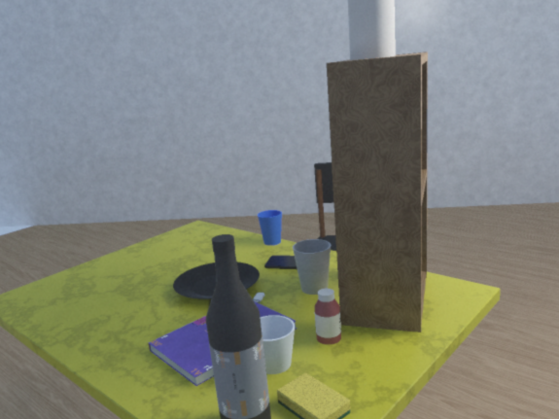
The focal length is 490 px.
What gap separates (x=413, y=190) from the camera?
862mm

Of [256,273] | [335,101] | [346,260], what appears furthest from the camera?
[256,273]

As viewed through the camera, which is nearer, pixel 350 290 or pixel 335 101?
pixel 335 101

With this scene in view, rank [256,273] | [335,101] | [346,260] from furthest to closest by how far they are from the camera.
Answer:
[256,273], [346,260], [335,101]

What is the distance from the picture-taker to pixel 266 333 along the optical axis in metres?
0.898

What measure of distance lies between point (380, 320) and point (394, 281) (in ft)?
0.294

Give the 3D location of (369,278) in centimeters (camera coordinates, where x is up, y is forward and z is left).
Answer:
(-13.2, 93.8, -17.3)

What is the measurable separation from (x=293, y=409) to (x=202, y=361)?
20.7 cm

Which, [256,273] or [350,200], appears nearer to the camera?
[350,200]

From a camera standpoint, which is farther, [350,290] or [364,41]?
[350,290]

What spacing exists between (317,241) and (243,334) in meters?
0.531

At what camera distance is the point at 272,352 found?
2.718 feet

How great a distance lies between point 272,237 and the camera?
1.438m

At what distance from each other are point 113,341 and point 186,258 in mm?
438

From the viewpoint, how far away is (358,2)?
2.857 ft

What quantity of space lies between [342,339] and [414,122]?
423 mm

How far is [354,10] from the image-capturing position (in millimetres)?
881

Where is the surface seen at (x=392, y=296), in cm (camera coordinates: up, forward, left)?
(-16.7, 93.6, -21.5)

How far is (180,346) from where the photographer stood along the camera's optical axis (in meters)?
0.928

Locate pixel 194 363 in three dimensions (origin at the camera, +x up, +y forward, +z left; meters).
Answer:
(-0.275, 0.872, 0.151)

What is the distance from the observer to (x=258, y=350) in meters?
0.678

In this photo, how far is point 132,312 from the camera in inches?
43.93

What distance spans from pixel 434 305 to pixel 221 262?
22.52 inches
